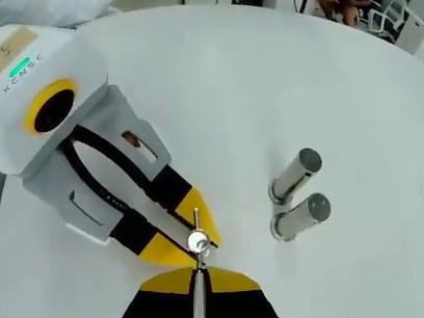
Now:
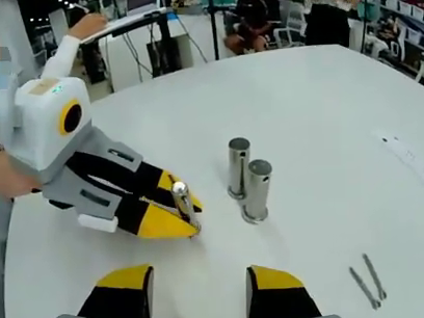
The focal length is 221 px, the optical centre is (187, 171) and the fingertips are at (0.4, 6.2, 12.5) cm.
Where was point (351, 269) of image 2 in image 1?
out of view
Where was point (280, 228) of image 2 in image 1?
[299, 256]
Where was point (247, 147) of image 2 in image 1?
[316, 169]
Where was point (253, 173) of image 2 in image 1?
[309, 210]
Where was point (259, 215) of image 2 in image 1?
[286, 235]
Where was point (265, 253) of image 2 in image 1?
[271, 276]
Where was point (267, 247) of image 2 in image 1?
[277, 270]
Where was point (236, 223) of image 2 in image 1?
[260, 231]
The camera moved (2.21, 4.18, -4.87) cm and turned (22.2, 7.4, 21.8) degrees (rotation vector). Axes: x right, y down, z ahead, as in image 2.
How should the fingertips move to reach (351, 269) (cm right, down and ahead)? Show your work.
In image 1: out of view, so can't triangulate
Depth by eye ~ 14.6 cm
Right of the camera ~ 15.0 cm
Down from the camera ~ 9.0 cm
Offset = (right, down, depth) - fingertips = (15.0, 9.0, 14.6) - (0.4, 6.2, 12.5) = (14.6, 2.8, 2.1) cm
Would the fingertips close on that exact spot? no
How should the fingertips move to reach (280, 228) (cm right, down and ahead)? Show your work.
In image 1: (299, 256)
Lens distortion: large, but it has little effect on this depth
Without the rotation = (299, 256) rotated by (-22.2, -7.4, -21.8) degrees = (328, 308)
Shift in y = 308 - 228 = 80 px
Pixels from centre = 308 - 171 = 137 px
Depth = (focal length * move down - pixels from centre * move ahead) / shift = (221 * 4.18 - 137 * (-4.87)) / 80 = (923.78 - (-667.19)) / 80 = 1590.97 / 80 = 19.9 cm
Right of the camera ~ 9.1 cm
Down from the camera ~ 5.6 cm
Offset = (right, down, depth) - fingertips = (9.1, 5.6, 19.9) - (0.4, 6.2, 12.5) = (8.7, -0.6, 7.4) cm
Would the fingertips close on that exact spot? no
